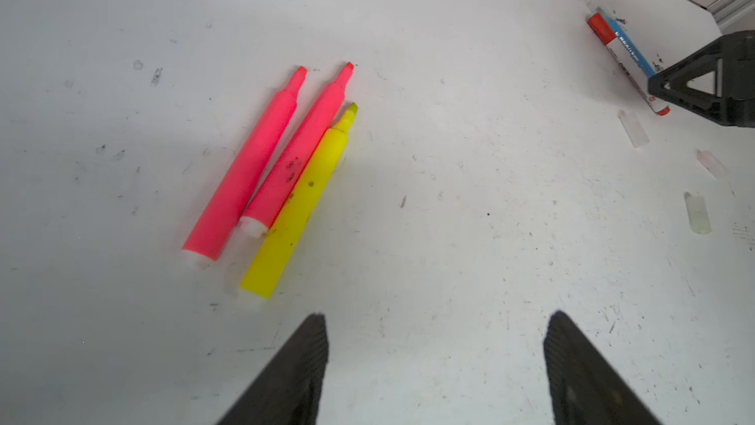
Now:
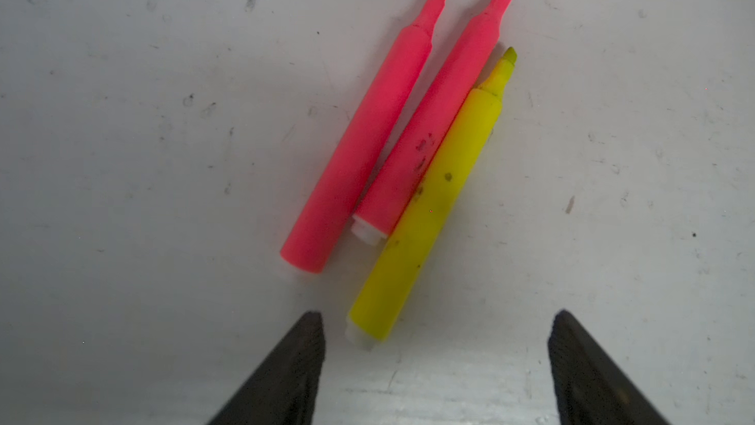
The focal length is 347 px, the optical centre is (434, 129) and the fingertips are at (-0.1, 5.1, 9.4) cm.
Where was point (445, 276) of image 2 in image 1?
[315, 257]
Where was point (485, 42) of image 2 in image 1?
[336, 99]
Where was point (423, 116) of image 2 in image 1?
[292, 147]
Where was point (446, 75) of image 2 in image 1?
[308, 121]
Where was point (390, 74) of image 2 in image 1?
[266, 121]
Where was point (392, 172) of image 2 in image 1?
[270, 185]
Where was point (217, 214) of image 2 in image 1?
[126, 230]
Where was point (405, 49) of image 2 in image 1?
[278, 106]
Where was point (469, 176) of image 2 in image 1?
[327, 185]
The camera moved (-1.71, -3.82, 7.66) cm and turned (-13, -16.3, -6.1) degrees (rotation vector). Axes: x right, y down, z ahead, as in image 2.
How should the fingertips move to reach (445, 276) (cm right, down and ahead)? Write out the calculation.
Match in image 1: (315, 257)
Lens distortion: small
Corrected for the turn = (315, 257) rotated by (13, 16.3, 6.1) degrees = (414, 162)
Shift in y = 162 - 276 = -114 px
Pixels from centre = 162 - 129 = 33 px
Depth = (focal length × move down - pixels from centre × move ahead) / shift = (347 × (-3.82) - 33 × 7.66) / (-114) = (-1325.54 - 252.78) / (-114) = -1578.32 / (-114) = 13.8 cm
Right of the camera ≈ 0.5 cm
Down from the camera ≈ 5.5 cm
Offset = (right, down, depth) - fingertips = (0.5, 5.5, 13.8) - (-0.1, 5.1, 9.4) = (0.6, 0.4, 4.4) cm
Between the fingers? no
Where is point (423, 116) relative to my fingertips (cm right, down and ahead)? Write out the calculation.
Match in image 1: (292, 147)
Lens distortion: small
Corrected for the turn = (292, 147) rotated by (13, 16.3, 6.1) degrees = (400, 59)
Shift in y = 59 - 116 = -57 px
Pixels from centre = 59 - 129 = -70 px
Depth = (focal length × move down - pixels from centre × move ahead) / shift = (347 × (-3.82) - (-70) × 7.66) / (-57) = (-1325.54 - (-536.2)) / (-57) = -789.34 / (-57) = 13.8 cm
Right of the camera = (x - centre x) × depth / focal length = (423 - 434) × 13.8 / 347 = -0.4 cm
Down from the camera = (y - centre y) × depth / focal length = (116 - 129) × 13.8 / 347 = -0.5 cm
Offset = (right, down, depth) - fingertips = (-0.4, -0.5, 13.8) - (-0.1, 5.1, 9.4) = (-0.3, -5.6, 4.4) cm
Between the fingers? no
